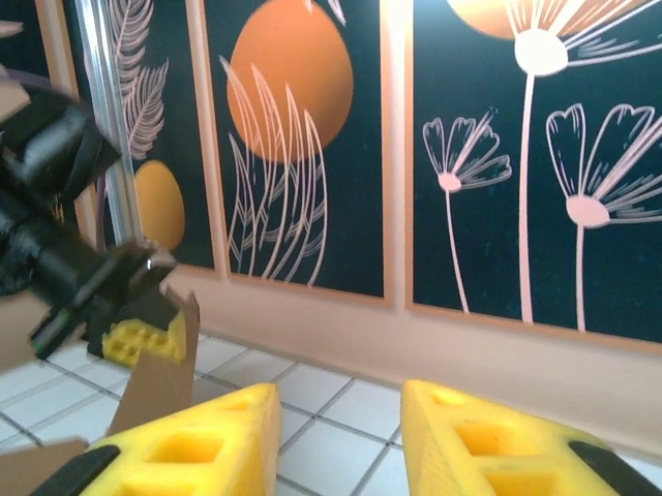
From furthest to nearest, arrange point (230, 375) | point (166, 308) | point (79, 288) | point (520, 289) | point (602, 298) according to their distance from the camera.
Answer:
point (230, 375), point (520, 289), point (602, 298), point (166, 308), point (79, 288)

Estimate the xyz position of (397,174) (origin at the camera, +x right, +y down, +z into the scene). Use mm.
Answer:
(87, -101, 529)

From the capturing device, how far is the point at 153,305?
323 millimetres

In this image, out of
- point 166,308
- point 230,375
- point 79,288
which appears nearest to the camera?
point 79,288

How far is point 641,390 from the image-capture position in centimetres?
43.1

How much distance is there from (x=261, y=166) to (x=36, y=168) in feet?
1.257

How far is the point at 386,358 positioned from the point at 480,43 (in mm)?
421

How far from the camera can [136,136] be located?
808mm

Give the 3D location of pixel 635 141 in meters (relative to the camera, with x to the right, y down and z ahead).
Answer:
(0.295, -0.108, 0.391)

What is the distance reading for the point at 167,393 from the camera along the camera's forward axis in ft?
0.987

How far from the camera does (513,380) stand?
50.2 centimetres

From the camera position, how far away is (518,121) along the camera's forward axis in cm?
44.1

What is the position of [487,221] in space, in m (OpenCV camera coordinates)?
(0.186, -0.036, 0.482)

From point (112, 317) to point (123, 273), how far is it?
3.6 cm

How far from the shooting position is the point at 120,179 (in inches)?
32.66

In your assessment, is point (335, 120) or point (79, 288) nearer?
point (79, 288)

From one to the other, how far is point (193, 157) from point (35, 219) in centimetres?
46.0

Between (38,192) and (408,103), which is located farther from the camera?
(408,103)

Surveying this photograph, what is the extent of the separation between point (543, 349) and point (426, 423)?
475 millimetres

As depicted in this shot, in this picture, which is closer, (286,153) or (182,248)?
(286,153)

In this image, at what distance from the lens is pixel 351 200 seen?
575 millimetres

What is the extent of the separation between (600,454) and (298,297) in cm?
61.3

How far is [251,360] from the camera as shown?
65.3 centimetres
